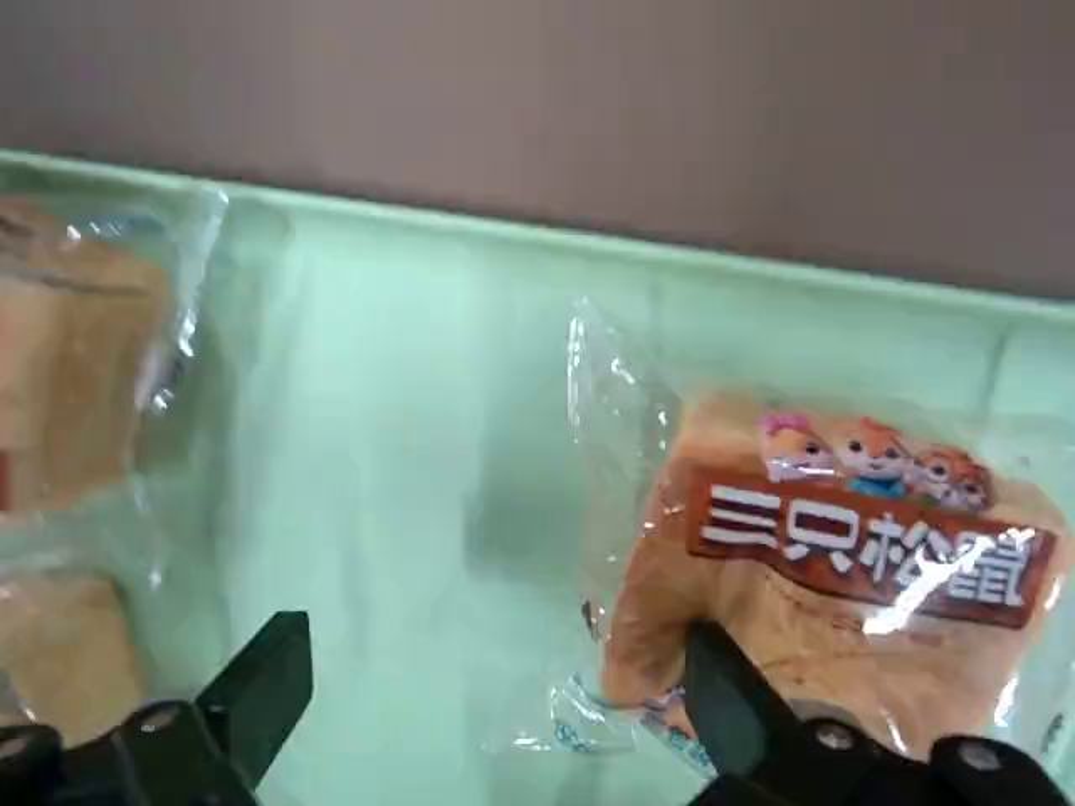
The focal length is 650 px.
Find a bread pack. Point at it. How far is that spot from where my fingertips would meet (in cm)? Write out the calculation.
Where the fingertips would meet: at (505, 623), depth ≈ 15.6 cm
Bread pack: at (886, 575), depth ≈ 13.0 cm
Forward = object depth - fingertip depth = 13.0 - 15.6 = -2.6 cm
Right of the fingertips ≈ 7.8 cm
Down from the fingertips ≈ -1.8 cm
Straight-line distance = √(forward² + right² + down²) = √((-2.6)² + 7.8² + (-1.8)²) = 8.4 cm
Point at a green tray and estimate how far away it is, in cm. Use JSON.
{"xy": [375, 418], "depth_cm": 18.4}
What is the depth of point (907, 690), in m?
0.131
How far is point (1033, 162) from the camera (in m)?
0.144
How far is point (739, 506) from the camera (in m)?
0.132
